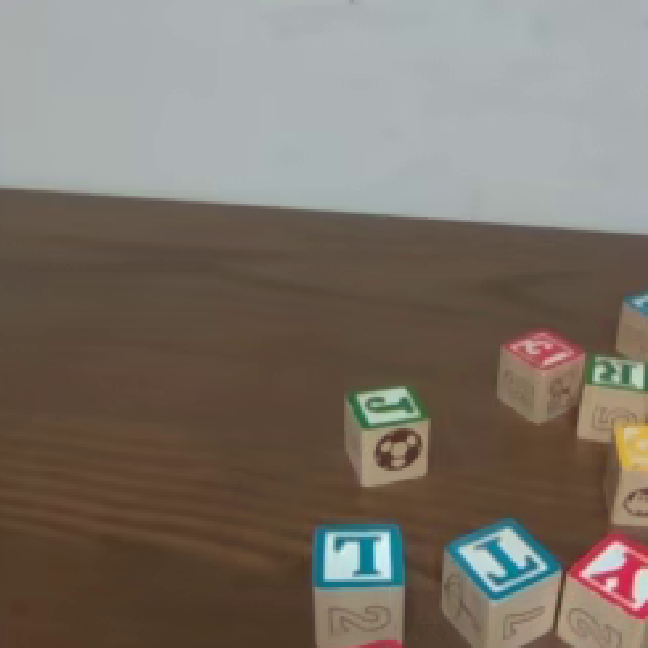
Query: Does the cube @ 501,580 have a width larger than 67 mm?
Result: No
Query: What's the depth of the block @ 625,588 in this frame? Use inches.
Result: Close to 11.1 in.
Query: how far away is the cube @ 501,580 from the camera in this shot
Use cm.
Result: It's 28.4 cm away.
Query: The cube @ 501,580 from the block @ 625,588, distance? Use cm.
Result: 4.1 cm
